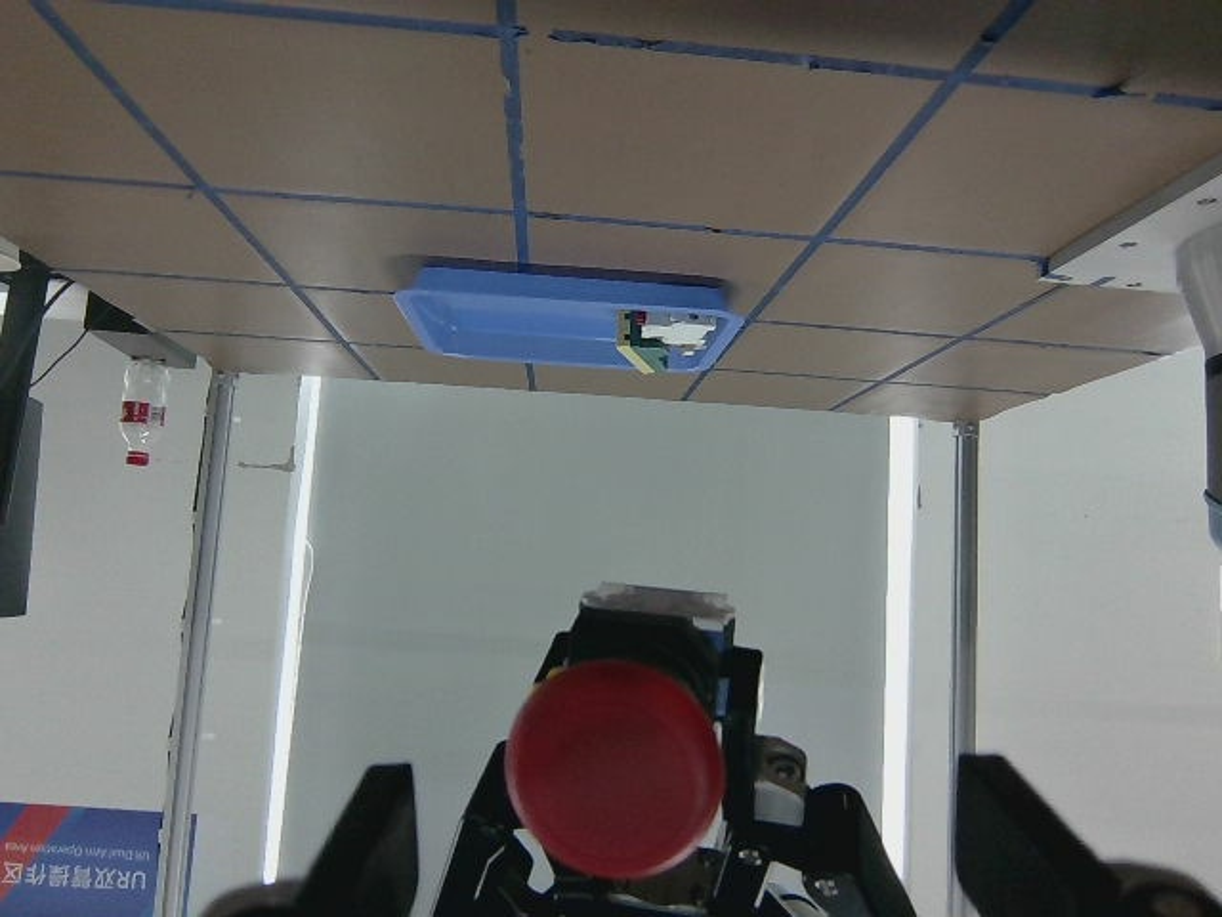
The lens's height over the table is 10.5 inches.
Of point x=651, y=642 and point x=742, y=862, point x=742, y=862 is higher.
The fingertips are 12.0 inches off the table.
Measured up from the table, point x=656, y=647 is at 11.2 inches.
